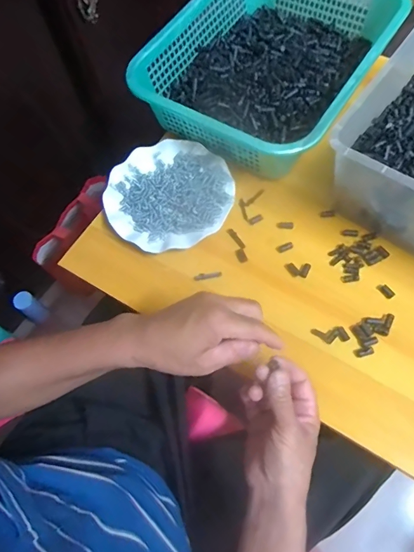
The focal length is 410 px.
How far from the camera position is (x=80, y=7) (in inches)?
27.81

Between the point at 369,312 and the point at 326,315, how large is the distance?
5.4 centimetres

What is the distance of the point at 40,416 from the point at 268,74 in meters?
0.590

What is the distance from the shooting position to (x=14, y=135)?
2.542 ft

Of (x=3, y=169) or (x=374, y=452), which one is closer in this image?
(x=374, y=452)

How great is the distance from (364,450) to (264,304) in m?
0.205

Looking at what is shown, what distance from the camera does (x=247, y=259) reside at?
55.7 cm

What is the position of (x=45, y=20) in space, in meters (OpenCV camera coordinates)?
(-0.265, -0.419, 0.666)

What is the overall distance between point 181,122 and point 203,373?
38.1cm

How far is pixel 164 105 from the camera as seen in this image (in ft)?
1.898

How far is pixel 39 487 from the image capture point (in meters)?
0.391

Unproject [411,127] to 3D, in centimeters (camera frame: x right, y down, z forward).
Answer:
(27.1, -19.7, 53.8)

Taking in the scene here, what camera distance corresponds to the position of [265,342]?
1.311ft

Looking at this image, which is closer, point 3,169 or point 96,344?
point 96,344

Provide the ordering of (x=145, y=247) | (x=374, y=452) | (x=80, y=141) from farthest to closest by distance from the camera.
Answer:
(x=80, y=141), (x=145, y=247), (x=374, y=452)

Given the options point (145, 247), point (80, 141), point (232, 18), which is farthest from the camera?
point (80, 141)

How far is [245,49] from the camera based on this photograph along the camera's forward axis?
2.150ft

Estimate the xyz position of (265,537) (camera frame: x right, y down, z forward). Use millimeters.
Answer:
(54, 239, 372)

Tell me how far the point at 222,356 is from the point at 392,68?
396 mm

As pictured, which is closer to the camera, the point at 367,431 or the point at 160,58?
the point at 367,431

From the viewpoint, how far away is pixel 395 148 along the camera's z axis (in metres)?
0.523

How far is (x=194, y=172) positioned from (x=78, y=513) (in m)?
0.447

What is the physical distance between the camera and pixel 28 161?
844 millimetres
